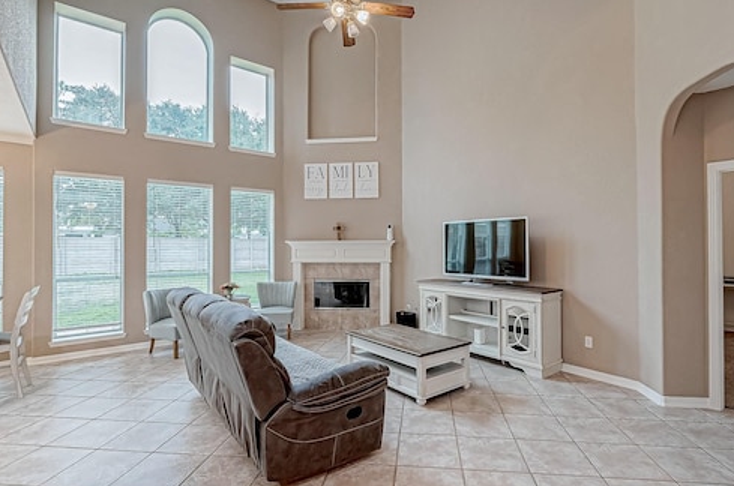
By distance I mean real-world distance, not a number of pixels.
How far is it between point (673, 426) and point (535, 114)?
3.38m

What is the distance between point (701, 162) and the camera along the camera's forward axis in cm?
339

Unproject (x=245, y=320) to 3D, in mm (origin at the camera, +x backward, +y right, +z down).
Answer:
(-2241, -670, 429)

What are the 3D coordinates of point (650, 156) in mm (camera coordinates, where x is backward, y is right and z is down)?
(-3505, 2576, -783)

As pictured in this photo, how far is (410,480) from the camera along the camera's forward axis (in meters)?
2.37

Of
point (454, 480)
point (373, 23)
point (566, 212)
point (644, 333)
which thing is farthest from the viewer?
point (373, 23)

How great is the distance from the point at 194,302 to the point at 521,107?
4.18 meters

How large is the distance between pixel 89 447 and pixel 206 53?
18.3 feet

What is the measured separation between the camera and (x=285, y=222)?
22.4 ft

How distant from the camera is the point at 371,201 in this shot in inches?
260

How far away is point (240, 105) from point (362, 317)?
13.1 ft

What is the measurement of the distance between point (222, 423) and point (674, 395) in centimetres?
381

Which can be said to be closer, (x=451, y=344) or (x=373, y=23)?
(x=451, y=344)

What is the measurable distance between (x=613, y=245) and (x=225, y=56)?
605cm

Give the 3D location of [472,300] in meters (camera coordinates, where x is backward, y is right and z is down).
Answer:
(-5.26, 1.41, 0.77)

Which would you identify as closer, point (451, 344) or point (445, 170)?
point (451, 344)

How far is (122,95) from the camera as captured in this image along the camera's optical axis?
5.47 metres

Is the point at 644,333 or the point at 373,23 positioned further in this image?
the point at 373,23

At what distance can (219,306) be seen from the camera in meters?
2.59

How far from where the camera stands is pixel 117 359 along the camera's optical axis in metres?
5.01

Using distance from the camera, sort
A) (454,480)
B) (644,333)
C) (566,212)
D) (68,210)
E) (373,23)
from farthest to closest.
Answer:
1. (373,23)
2. (68,210)
3. (566,212)
4. (644,333)
5. (454,480)

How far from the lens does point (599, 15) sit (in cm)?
398

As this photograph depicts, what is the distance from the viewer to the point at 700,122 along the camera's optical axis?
3.39 meters
